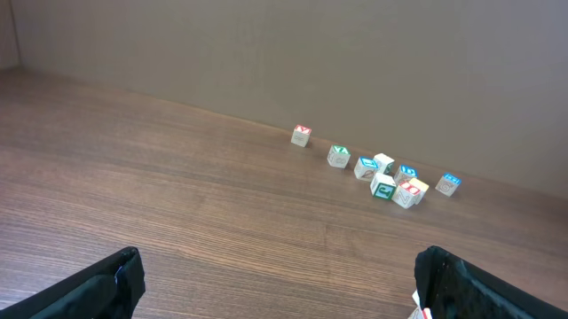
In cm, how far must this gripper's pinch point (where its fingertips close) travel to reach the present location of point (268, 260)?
22.9

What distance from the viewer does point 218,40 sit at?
21.46 inches

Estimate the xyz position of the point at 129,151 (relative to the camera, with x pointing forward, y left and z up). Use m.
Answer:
(0.419, 0.229, 0.014)

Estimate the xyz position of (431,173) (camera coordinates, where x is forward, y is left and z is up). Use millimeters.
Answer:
(625, -318, -28)

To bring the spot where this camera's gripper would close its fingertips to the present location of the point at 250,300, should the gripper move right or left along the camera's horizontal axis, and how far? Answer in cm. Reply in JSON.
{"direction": "left", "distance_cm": 3.1}

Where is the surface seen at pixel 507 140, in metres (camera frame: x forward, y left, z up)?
(0.621, -0.483, 0.044)

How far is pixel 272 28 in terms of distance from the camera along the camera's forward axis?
0.531 metres

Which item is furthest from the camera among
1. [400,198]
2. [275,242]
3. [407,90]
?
[407,90]

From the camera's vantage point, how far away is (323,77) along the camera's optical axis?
0.572 meters

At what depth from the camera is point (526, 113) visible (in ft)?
1.934

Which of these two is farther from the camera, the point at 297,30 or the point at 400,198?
the point at 297,30

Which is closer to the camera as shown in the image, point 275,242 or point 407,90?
point 275,242

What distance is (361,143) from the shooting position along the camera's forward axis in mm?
641

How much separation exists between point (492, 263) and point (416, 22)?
0.414 metres

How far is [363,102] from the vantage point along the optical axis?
0.593m

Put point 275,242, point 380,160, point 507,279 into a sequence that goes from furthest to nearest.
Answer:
point 380,160
point 507,279
point 275,242

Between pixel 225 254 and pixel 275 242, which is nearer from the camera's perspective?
pixel 225 254

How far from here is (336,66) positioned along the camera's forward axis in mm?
559

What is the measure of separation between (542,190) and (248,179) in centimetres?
71.5

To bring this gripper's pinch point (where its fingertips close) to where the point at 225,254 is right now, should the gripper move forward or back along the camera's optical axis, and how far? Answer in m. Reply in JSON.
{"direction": "forward", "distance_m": 0.208}

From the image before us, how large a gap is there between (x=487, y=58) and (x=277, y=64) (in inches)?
15.74

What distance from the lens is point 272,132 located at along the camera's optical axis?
60.0cm

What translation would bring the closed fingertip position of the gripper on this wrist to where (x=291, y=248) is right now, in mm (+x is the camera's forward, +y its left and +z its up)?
(239, -8, -69)

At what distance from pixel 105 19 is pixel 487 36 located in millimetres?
709

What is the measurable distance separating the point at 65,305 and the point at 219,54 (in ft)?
1.821

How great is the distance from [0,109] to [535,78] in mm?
924

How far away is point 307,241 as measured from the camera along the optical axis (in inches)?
13.84
